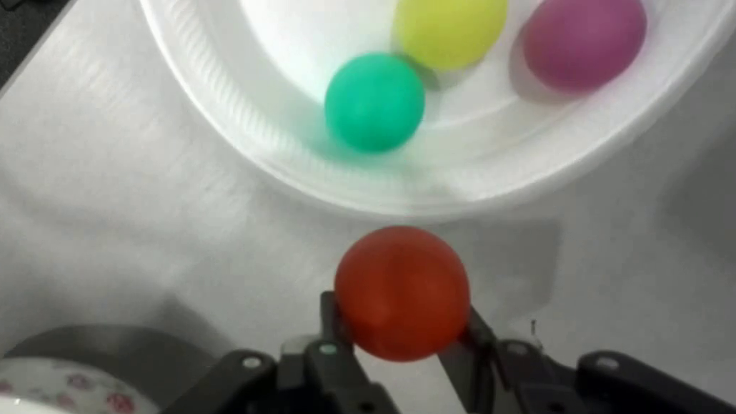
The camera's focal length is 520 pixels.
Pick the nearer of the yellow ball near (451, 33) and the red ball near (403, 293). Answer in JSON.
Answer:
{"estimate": "red ball"}
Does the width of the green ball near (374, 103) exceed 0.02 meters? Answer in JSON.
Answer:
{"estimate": true}
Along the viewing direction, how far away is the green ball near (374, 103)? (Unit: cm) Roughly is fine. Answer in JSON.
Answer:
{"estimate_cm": 19}
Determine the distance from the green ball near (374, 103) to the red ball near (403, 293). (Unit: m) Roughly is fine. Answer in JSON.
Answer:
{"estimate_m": 0.08}
